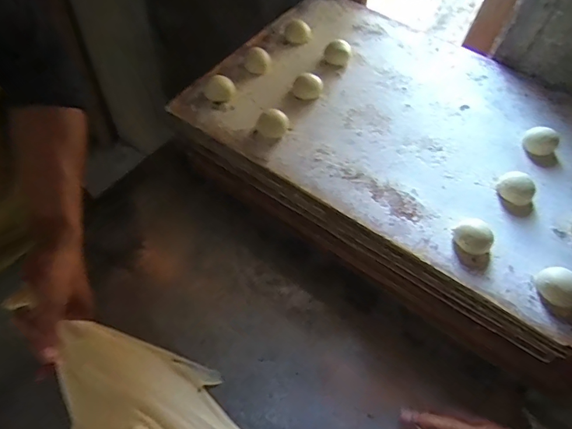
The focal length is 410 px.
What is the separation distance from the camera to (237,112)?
60.4cm

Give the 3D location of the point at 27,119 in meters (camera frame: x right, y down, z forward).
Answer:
(-0.298, -0.110, 0.461)

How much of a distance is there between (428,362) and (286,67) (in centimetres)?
48.4

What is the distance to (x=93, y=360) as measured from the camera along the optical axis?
0.444m

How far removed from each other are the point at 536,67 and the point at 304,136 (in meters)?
0.438

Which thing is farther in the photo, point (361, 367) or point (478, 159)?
point (478, 159)

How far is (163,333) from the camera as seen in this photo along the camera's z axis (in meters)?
0.503

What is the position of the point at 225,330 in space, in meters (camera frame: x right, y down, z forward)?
(-0.077, 0.147, 0.517)

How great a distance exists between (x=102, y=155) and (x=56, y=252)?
1.616 m

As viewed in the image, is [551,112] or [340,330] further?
[551,112]

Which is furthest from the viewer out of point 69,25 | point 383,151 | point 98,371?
point 69,25

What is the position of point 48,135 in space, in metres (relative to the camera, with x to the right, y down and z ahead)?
(-0.281, -0.093, 0.474)

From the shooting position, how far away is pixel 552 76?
2.285 ft

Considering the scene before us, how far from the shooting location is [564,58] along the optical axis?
669 mm

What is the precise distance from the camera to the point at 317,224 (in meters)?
0.563

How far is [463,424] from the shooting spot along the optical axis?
17.76 inches

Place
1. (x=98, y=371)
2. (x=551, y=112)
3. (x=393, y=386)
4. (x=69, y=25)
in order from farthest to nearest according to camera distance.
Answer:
(x=69, y=25) → (x=551, y=112) → (x=393, y=386) → (x=98, y=371)

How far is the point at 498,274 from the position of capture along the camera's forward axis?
0.483 meters

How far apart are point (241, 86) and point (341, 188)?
23.9 centimetres

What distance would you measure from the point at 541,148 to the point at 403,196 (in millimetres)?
230

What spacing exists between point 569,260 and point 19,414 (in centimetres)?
67.4

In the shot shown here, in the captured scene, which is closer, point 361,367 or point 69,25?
point 361,367

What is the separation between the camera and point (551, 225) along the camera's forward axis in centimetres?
53.0
